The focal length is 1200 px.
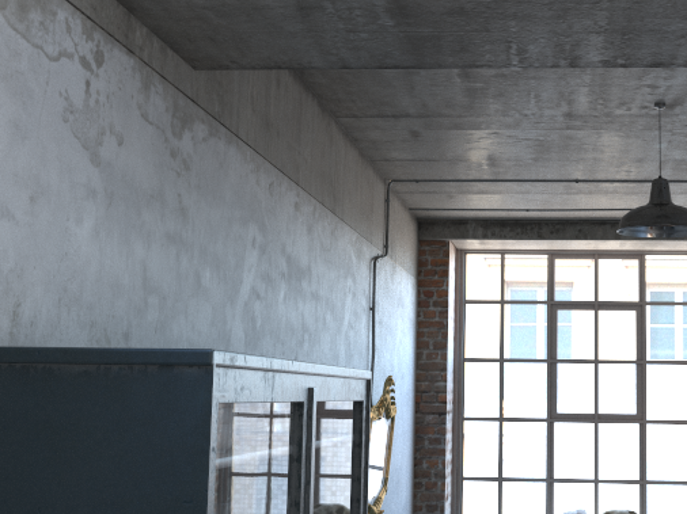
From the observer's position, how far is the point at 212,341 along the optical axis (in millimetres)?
4988

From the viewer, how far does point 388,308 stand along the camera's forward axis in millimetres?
9867

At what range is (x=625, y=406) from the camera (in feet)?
39.5

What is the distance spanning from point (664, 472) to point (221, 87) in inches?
326

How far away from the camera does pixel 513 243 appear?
1184 centimetres

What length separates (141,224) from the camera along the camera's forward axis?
4.16m

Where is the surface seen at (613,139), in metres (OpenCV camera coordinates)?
(1.78, -0.78, 7.82)

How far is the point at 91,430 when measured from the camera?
2.92 meters

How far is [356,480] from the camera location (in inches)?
199

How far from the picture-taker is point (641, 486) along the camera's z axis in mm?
11916

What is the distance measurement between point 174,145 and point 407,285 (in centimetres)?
669

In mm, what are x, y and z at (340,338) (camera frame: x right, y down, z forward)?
(-16, 519, 7749)

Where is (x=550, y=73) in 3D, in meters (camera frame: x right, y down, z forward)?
(1.10, -0.97, 6.29)

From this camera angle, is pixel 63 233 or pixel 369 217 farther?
pixel 369 217

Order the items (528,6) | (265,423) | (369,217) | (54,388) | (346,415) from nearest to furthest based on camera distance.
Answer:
1. (54,388)
2. (265,423)
3. (528,6)
4. (346,415)
5. (369,217)

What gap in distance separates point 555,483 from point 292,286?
21.4 feet

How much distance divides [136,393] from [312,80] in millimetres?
3957

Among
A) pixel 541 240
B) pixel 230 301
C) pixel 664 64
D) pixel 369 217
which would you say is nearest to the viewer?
pixel 664 64

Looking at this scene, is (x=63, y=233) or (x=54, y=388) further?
(x=63, y=233)

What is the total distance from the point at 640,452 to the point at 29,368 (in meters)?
9.88

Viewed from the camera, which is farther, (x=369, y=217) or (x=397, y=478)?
(x=397, y=478)

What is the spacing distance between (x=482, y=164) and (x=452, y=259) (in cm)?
334

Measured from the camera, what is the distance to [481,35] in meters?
4.10
